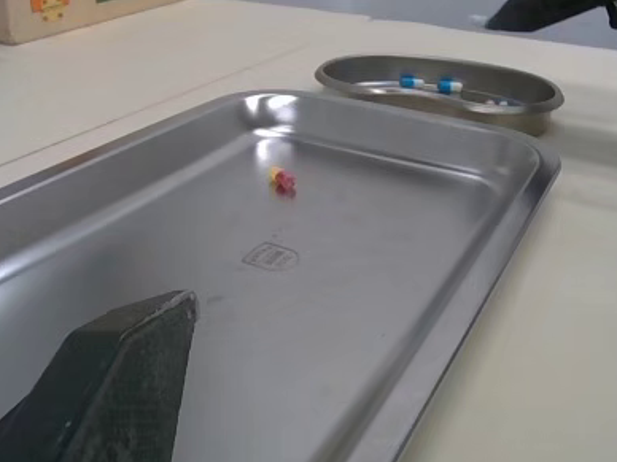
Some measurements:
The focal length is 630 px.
### What distance is the surface at [593, 226] from the camera at? I need it in cm. Tell me briefly.
It's roughly 30.5cm from the lens.

### Let me know the depth of the surface at [455, 232]. I need it in cm. Tell me briefly.
About 29.7cm from the camera.

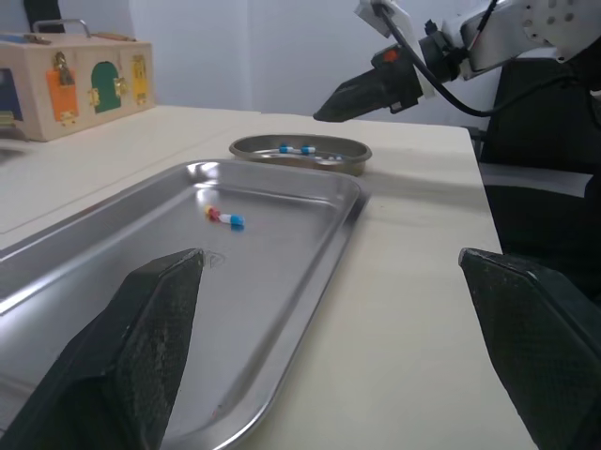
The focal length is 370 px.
### What distance is the surface at [219, 273] from the camera at? I need it in cm. Tell me briefly.
It's roughly 26.0cm from the lens.

### Let me know the depth of the surface at [427, 63]. I need it in cm. Tell me briefly.
About 34.4cm from the camera.

